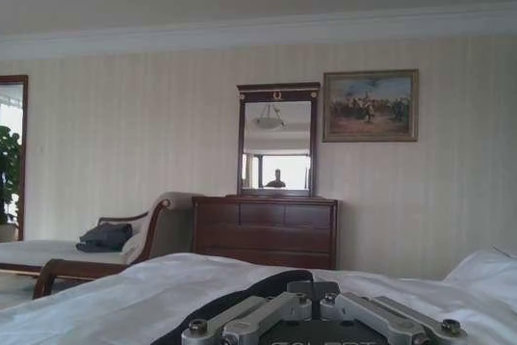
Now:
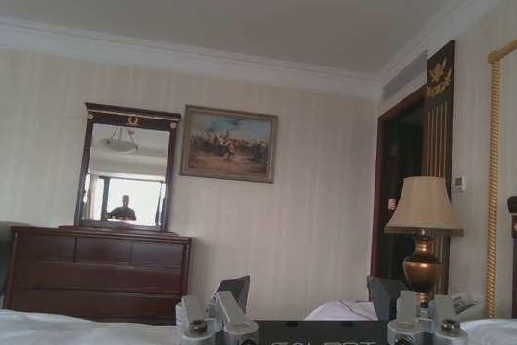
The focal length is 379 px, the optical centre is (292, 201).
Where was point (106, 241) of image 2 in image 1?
[264, 206]
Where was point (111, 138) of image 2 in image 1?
[260, 117]
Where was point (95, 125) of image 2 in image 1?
[247, 105]
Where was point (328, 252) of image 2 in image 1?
[484, 210]
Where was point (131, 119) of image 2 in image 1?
[276, 94]
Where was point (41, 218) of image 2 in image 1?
[212, 190]
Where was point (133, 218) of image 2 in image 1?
[285, 186]
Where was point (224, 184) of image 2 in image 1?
[366, 146]
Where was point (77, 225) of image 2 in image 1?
[240, 194]
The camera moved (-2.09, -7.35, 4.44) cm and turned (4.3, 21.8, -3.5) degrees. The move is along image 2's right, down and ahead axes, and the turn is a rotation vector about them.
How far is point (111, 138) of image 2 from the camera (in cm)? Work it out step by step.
Same point in image 1: (260, 117)
Lens distortion: small
Without the rotation = (260, 117) rotated by (-4.3, -21.8, 3.5) degrees = (109, 132)
Disparity in y = 132 − 138 = -6 px, too small to triangulate
Estimated depth ≈ 303.4 cm
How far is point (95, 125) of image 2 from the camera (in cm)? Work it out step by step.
Same point in image 1: (247, 105)
Lens distortion: small
Without the rotation = (247, 105) rotated by (-4.3, -21.8, 3.5) degrees = (94, 117)
Disparity in y = 117 − 125 = -8 px, too small to triangulate
Estimated depth ≈ 301.8 cm
